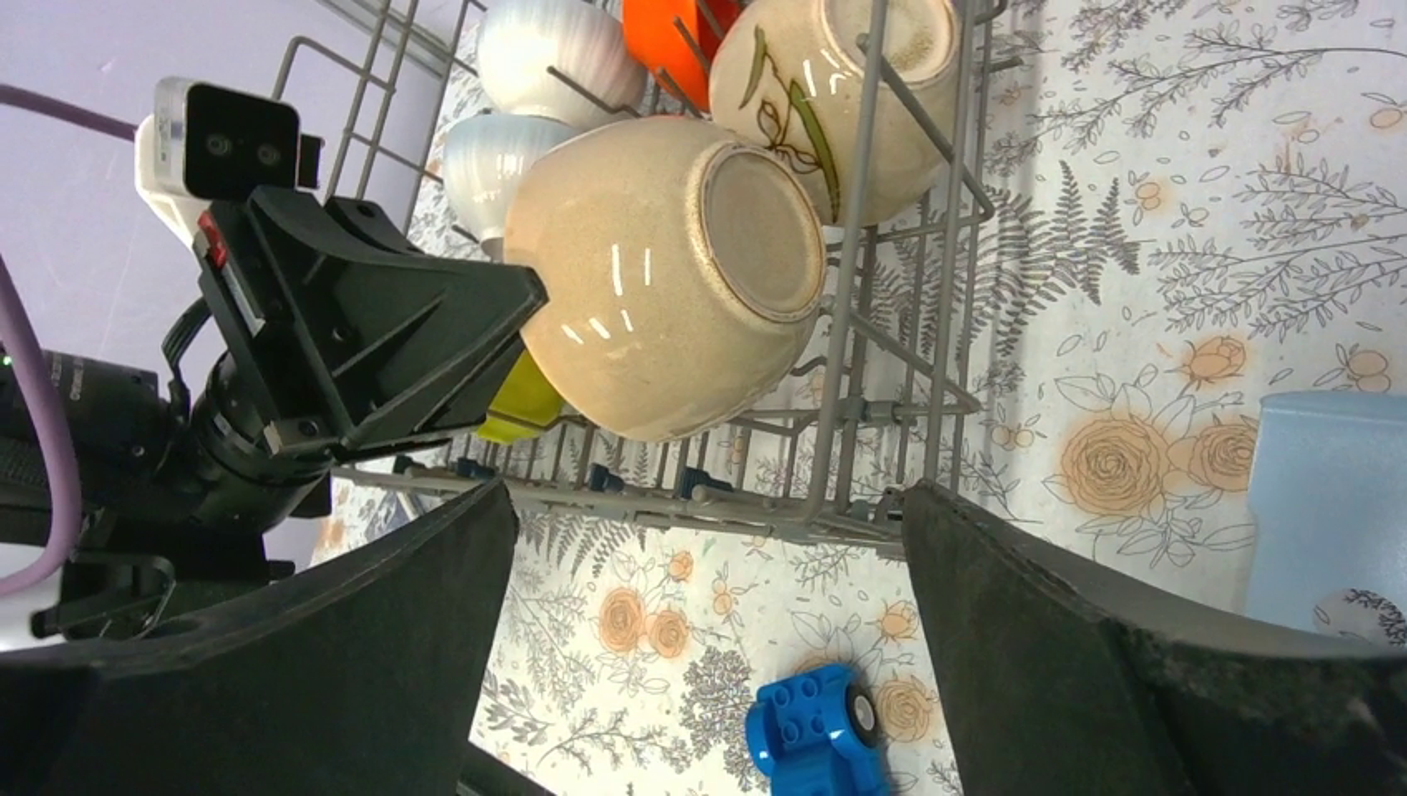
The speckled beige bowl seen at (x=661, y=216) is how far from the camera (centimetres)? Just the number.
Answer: 20.8
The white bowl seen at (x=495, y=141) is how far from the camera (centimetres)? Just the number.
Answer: 42.6
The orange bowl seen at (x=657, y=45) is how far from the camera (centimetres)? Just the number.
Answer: 41.6
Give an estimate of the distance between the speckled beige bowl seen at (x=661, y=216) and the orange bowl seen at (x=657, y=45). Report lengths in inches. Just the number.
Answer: 10.2
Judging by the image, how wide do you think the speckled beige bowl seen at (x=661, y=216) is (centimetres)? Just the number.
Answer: 9.2
